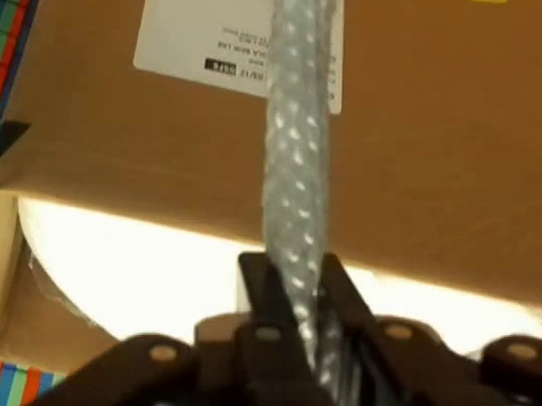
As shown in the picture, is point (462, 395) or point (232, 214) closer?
point (462, 395)

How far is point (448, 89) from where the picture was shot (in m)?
0.393

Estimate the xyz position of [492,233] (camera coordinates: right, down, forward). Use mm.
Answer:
(99, 14, 358)

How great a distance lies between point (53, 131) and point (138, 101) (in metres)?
0.042

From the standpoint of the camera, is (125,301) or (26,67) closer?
(26,67)

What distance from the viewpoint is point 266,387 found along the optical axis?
0.107 meters

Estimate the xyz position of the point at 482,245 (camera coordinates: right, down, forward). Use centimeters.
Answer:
(9.3, 1.9, 35.3)

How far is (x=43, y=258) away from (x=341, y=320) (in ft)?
0.845

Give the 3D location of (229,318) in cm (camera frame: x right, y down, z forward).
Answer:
(-0.8, 2.3, 14.7)

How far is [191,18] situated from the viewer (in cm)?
36.2

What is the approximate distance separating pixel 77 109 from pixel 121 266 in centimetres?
9.1

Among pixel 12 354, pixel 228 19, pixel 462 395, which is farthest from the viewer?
pixel 12 354

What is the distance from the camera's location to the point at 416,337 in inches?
5.24

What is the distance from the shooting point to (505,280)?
34.7 centimetres

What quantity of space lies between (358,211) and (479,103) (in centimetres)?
10.2

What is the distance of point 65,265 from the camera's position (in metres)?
0.374

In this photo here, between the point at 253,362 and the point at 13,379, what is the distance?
0.664 meters

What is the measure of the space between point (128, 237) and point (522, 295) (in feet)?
0.590

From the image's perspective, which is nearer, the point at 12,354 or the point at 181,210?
the point at 181,210

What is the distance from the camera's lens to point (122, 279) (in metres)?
0.378

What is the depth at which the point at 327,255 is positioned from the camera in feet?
0.541

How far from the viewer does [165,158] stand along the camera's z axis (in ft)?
1.055

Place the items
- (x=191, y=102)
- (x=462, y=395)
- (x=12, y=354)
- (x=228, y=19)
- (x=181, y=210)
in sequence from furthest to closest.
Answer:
(x=12, y=354) → (x=228, y=19) → (x=191, y=102) → (x=181, y=210) → (x=462, y=395)
